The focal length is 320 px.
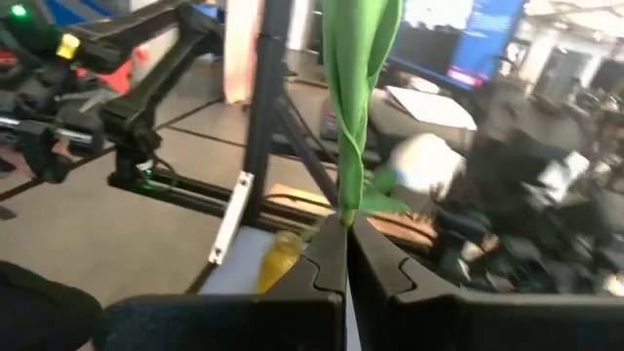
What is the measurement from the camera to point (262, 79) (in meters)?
0.456

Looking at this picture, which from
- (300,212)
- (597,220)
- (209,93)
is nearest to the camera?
(597,220)

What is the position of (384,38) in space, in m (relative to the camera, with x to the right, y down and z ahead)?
(0.021, -0.042, 0.095)

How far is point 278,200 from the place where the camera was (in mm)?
659

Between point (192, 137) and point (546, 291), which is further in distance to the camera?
point (192, 137)

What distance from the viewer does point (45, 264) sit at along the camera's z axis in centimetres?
135.5

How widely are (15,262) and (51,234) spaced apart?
7.67 inches

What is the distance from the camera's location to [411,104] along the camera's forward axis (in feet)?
3.484

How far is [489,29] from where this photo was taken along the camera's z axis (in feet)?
2.438

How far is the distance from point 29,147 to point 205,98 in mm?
3705

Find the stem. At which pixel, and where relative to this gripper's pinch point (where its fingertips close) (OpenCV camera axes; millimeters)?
(353, 116), offset (1, -37, -13)

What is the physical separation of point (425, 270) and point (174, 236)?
1803mm

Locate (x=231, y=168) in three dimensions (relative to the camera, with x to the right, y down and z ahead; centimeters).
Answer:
(-65.7, -6.8, 245.0)

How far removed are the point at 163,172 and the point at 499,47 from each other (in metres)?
0.789

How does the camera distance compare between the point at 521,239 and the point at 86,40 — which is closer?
the point at 521,239

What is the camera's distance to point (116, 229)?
162.9cm

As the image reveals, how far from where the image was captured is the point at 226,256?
1.632 feet

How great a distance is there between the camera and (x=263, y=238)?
1.835 ft
